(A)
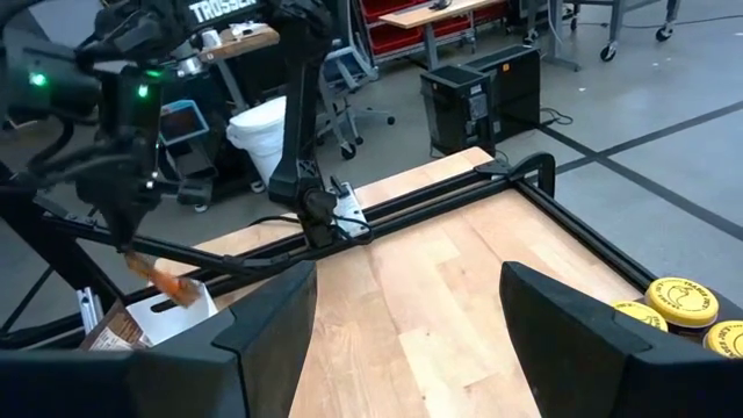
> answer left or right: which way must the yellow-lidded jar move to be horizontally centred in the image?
left
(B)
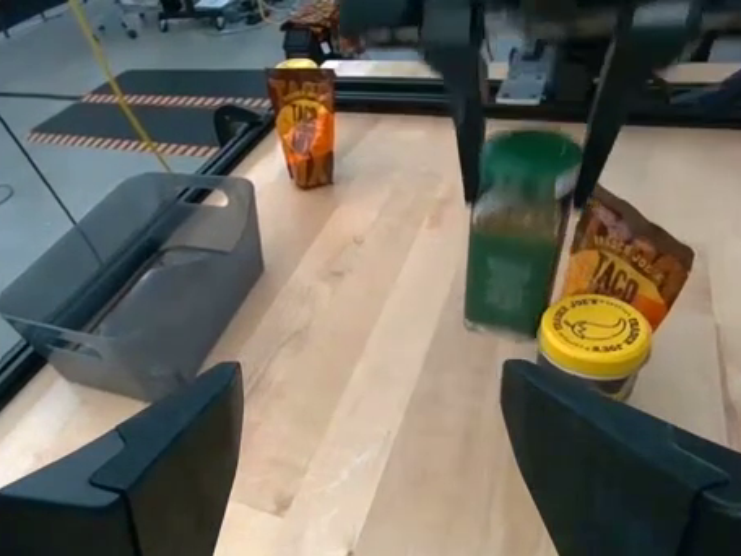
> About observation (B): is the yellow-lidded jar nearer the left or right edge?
right
